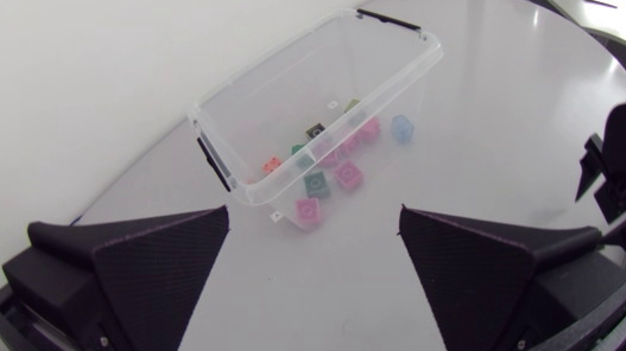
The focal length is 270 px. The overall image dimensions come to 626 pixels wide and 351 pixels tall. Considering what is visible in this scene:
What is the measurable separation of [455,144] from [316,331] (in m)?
0.34

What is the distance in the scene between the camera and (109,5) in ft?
1.08

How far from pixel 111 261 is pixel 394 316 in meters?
0.32

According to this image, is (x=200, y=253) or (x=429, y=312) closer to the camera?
(x=200, y=253)

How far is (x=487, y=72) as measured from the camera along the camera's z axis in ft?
1.44

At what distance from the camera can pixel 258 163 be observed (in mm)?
421

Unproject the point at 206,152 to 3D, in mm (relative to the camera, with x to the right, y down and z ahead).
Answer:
(-117, -23, 277)

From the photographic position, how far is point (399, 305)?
11.49 inches

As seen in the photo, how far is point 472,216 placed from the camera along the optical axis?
12.61 inches

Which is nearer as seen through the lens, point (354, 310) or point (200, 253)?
point (200, 253)

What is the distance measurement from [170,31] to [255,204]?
47.3 cm

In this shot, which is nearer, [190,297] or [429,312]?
[190,297]

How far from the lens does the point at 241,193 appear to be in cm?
22.6

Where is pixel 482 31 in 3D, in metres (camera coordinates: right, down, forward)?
(0.436, -0.352, 0.510)

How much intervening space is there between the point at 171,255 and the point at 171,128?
0.63 m

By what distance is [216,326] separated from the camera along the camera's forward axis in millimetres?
328

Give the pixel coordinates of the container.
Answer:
[241,171]

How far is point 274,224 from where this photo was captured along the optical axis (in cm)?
39.5
